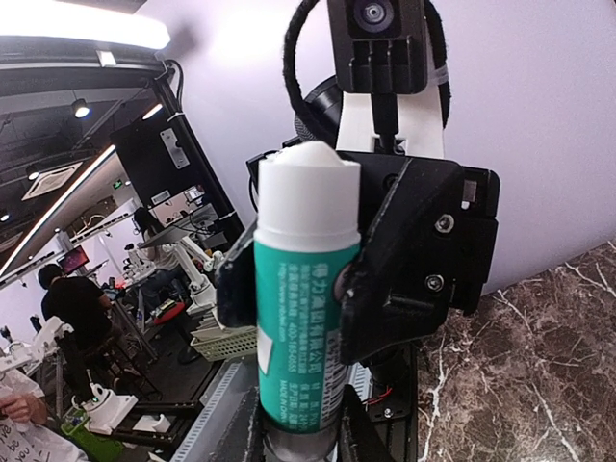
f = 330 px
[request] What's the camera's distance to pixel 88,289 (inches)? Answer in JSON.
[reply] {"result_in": 87.0}
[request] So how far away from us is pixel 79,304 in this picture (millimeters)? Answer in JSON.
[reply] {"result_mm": 2105}
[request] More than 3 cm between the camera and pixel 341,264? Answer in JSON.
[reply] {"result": true}
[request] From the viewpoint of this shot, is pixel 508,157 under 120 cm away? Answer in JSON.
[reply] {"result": true}
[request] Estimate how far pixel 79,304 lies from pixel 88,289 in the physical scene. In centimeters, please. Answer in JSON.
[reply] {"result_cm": 15.1}
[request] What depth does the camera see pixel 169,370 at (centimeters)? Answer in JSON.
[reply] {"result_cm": 274.6}
